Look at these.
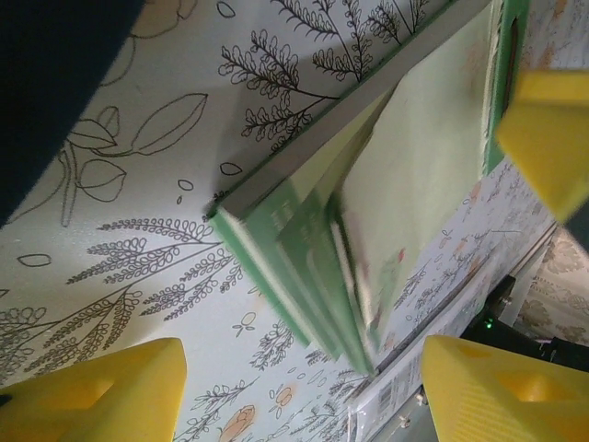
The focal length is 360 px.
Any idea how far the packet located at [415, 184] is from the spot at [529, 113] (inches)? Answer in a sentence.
They're about 1.7 inches apart.
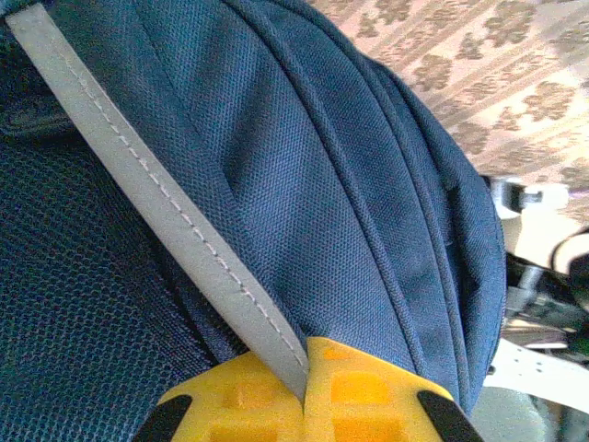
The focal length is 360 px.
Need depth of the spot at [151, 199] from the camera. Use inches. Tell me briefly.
About 2.8 inches from the camera.
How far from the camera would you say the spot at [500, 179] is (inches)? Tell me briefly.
Close to 12.1 inches.
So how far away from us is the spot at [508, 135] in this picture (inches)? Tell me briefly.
Depth: 25.0 inches.
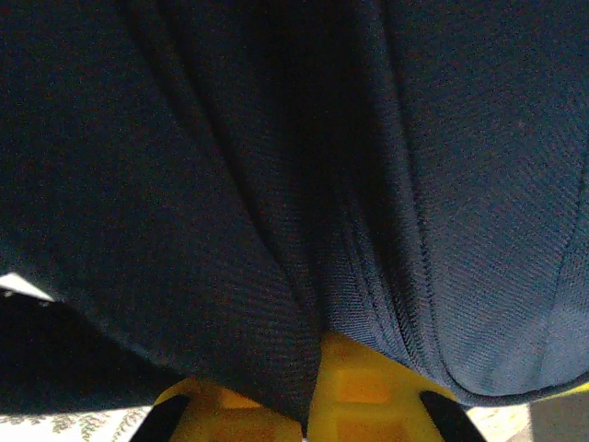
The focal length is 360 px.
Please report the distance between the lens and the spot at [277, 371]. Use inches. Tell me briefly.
Approximately 2.7 inches.
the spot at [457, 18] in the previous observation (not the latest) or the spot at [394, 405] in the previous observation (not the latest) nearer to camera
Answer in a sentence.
That's the spot at [394, 405] in the previous observation (not the latest).
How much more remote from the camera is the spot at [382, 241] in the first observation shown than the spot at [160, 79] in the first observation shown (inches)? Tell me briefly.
2.3 inches behind.
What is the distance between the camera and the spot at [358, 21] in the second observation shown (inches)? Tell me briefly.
Close to 27.1 inches.
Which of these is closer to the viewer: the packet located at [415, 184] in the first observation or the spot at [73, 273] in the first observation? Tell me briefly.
The spot at [73, 273] in the first observation.
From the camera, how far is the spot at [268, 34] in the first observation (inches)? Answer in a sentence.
The depth is 3.4 inches.
